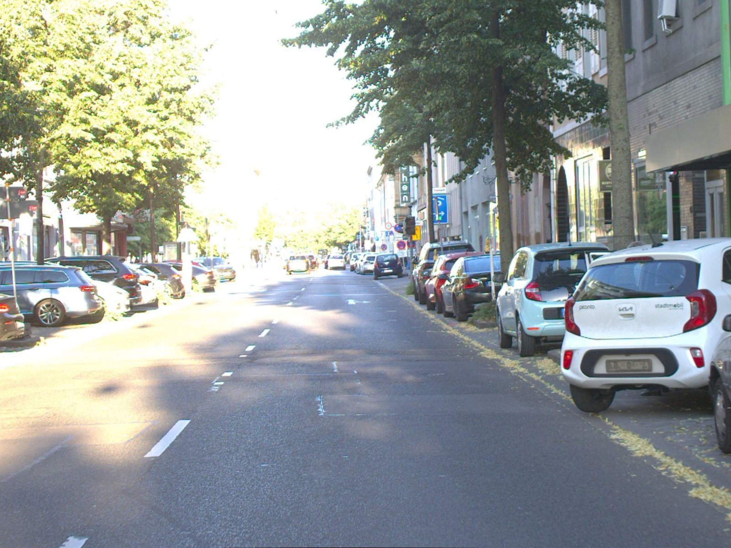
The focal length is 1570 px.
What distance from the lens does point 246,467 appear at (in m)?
11.2

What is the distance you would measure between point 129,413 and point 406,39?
1767 centimetres

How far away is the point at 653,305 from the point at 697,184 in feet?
54.8

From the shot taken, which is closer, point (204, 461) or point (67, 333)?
point (204, 461)

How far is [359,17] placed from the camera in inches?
1178

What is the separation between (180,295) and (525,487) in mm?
42086

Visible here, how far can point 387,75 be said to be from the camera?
32583 mm

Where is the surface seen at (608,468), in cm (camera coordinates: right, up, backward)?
(173, -137, -1116)

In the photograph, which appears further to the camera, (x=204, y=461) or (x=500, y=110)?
(x=500, y=110)

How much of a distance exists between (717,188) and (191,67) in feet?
77.8

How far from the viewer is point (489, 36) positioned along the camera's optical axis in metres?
27.5

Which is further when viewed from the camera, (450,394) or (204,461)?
(450,394)

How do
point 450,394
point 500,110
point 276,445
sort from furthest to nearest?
point 500,110 > point 450,394 > point 276,445

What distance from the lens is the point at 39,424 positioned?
14.6 meters

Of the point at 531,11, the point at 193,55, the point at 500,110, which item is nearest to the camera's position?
the point at 531,11

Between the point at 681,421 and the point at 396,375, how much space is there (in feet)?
20.1

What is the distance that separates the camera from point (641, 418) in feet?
45.7

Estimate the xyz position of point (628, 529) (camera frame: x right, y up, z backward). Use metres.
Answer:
(1.43, -1.38, -8.57)

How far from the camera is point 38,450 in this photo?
41.3 ft

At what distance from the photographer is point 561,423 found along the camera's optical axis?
13.9 m

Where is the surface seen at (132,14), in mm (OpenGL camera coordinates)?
(-7535, 8335, -50513)

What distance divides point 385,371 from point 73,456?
28.1ft

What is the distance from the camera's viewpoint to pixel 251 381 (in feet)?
62.0
